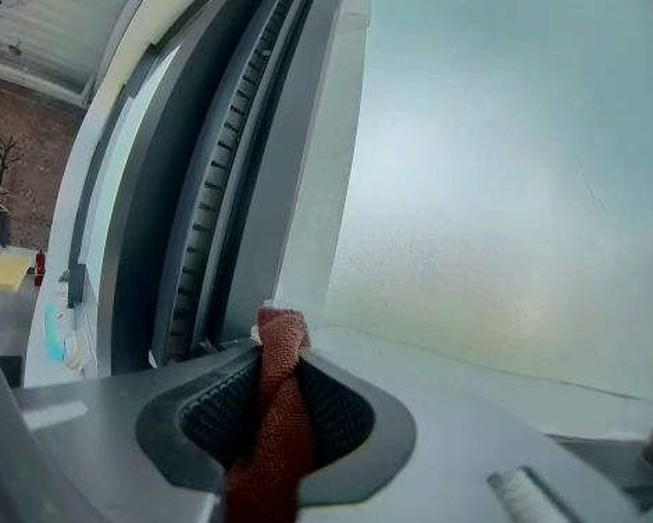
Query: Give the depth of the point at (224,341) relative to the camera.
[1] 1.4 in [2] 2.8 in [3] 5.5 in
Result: 3
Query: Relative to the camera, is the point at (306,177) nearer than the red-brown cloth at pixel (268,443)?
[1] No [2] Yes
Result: 1
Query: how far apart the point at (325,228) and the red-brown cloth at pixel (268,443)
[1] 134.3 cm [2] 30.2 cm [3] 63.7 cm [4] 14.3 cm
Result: 4
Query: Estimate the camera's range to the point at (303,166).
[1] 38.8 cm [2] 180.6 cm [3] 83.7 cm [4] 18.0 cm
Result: 4
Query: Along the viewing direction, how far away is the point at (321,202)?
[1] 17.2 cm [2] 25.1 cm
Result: 1
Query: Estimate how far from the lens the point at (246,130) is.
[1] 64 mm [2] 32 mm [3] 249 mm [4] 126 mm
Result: 4
